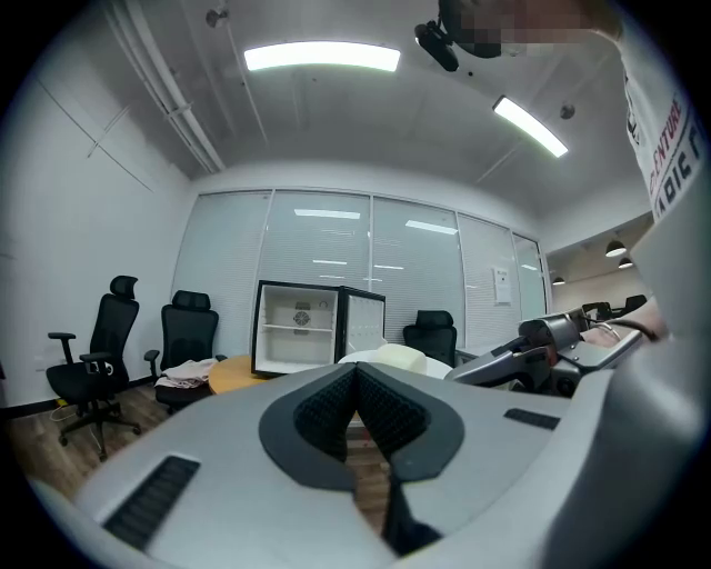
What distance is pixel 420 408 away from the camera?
0.057 m

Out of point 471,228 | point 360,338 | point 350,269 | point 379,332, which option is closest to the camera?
point 360,338

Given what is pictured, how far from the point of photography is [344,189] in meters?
1.673

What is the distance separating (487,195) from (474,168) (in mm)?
492

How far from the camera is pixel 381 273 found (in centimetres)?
154.1

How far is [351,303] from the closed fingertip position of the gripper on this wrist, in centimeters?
68.6

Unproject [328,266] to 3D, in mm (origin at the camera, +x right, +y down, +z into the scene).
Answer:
(-242, -146, 1505)

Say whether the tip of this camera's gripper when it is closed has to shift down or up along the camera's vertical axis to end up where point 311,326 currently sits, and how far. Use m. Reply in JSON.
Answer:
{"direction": "down", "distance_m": 0.201}

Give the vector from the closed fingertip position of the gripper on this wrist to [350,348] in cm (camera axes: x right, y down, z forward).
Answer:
(-2.8, 25.5, 63.8)

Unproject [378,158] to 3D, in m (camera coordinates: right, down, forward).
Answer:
(0.295, -1.566, 1.825)

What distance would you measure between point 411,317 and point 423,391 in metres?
1.537

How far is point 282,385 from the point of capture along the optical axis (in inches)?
2.91

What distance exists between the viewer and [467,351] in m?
1.291

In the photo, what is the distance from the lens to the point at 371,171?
1768 mm

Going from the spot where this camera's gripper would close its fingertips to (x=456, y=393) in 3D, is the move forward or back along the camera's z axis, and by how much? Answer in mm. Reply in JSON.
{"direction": "back", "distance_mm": 49}

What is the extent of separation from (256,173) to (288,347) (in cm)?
197.4

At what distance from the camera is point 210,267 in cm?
136.6

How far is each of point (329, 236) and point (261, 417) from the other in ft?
5.274

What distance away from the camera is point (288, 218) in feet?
5.093

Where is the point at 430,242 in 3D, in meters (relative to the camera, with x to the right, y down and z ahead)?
(0.810, -0.423, 1.682)

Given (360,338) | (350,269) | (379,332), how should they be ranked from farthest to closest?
1. (350,269)
2. (379,332)
3. (360,338)

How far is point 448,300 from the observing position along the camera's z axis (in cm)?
157.6

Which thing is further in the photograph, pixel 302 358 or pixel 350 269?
pixel 350 269

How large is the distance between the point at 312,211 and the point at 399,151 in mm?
1509

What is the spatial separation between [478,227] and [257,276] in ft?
8.588
